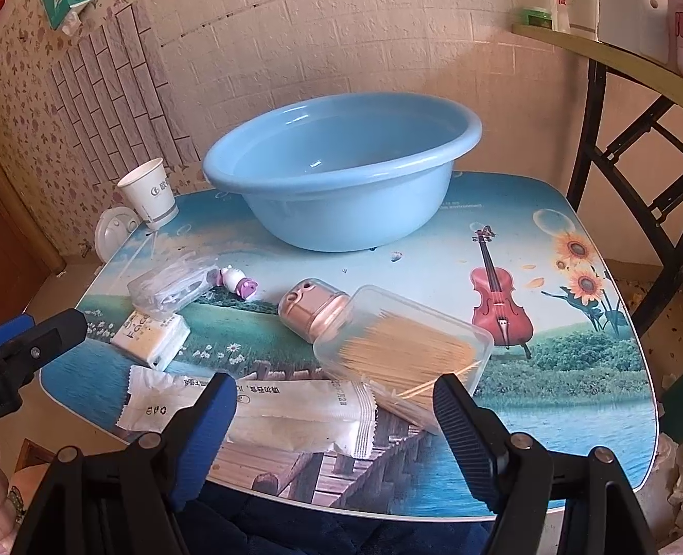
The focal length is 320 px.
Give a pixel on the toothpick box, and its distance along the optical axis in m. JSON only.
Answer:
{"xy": [406, 350], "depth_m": 0.185}

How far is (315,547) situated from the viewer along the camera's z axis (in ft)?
0.47

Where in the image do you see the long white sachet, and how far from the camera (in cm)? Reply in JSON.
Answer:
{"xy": [251, 410], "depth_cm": 16.7}

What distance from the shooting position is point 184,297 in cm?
23.9

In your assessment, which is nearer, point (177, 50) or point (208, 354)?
point (208, 354)

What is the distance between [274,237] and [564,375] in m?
0.28

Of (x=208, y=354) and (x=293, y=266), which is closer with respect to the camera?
(x=208, y=354)

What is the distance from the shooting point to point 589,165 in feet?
1.70

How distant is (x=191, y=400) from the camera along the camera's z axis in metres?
0.18

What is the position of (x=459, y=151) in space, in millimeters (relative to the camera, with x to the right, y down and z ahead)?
(80, -86, 192)

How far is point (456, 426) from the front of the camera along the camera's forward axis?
0.284 ft

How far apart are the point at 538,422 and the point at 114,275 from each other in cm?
46.0

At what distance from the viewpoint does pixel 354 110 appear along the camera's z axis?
358mm

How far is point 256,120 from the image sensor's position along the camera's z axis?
330 mm

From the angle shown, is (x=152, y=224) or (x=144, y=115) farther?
(x=144, y=115)

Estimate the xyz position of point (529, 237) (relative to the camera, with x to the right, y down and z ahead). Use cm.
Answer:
(17.9, -4.0, 26.0)

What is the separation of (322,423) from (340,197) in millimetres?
142

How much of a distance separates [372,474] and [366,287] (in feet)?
0.46

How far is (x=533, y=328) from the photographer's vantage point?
0.19m
